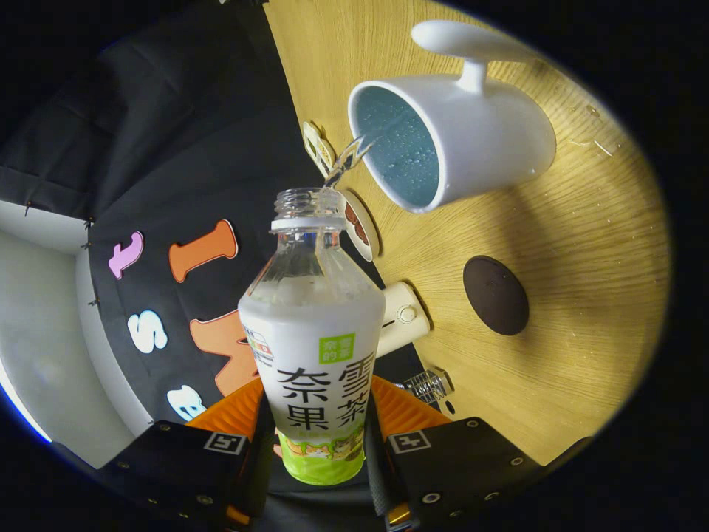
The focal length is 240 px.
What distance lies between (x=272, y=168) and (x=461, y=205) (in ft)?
2.709

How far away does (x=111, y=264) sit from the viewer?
2.515ft

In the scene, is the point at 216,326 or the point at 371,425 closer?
the point at 371,425

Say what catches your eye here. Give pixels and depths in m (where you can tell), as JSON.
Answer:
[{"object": "cup", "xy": [449, 132], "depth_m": 0.071}, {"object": "dark coaster", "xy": [495, 294], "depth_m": 0.227}, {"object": "counter", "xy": [578, 243]}, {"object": "tilted bottle", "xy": [314, 346], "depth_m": 0.076}]

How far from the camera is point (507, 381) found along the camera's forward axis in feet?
0.770

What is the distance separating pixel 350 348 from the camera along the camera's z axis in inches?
3.23

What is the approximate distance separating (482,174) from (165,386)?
1.180 meters

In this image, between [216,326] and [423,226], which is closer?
[423,226]

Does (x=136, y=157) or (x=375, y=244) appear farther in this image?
(x=136, y=157)

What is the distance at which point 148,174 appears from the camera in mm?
846

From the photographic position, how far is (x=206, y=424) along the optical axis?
0.218 ft

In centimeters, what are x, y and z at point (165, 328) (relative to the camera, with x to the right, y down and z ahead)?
(-72.3, 27.5, 69.6)

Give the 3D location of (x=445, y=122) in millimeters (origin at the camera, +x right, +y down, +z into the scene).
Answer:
(36, -61, 70)

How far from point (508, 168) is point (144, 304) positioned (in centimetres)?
115.8

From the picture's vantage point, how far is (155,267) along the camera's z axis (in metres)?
0.749

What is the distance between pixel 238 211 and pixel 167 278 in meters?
0.420

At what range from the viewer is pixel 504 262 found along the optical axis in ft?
0.654

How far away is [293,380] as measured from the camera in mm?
80
